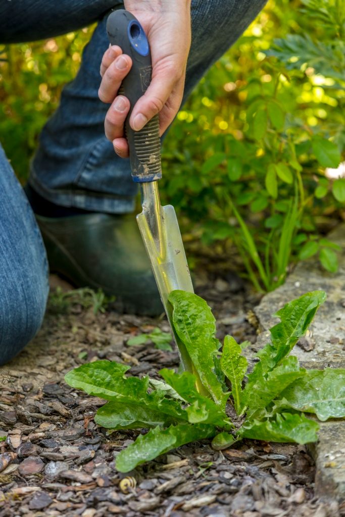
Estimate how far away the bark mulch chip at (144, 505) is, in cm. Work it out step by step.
Opposite edges: (128, 507), (160, 501)
True size ~ 2.5 cm
Size in the image = sqrt((160 - 128)**2 + (507 - 501)**2) = 33 px
Focal length ~ 1430 px
Distance from the camera = focal length * true size / size in the image = 1430 * 2.5 / 33 = 108.3 cm
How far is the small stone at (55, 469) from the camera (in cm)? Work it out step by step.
Opposite edges: (46, 477), (66, 462)
True size ~ 2.0 cm
Size in the image = sqrt((66 - 46)**2 + (477 - 462)**2) = 25 px
Distance from the camera = focal length * true size / size in the image = 1430 * 2.0 / 25 = 114.4 cm
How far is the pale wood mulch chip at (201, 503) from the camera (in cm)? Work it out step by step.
Opposite edges: (181, 507), (216, 497)
True size ~ 2.8 cm
Size in the image = sqrt((216 - 181)**2 + (507 - 497)**2) = 36 px
Distance from the camera = focal length * true size / size in the image = 1430 * 2.8 / 36 = 111.2 cm
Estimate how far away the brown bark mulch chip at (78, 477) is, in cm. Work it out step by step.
Opposite edges: (60, 472), (92, 480)
True size ~ 2.7 cm
Size in the image = sqrt((92 - 60)**2 + (480 - 472)**2) = 33 px
Distance from the camera = focal length * true size / size in the image = 1430 * 2.7 / 33 = 117.0 cm
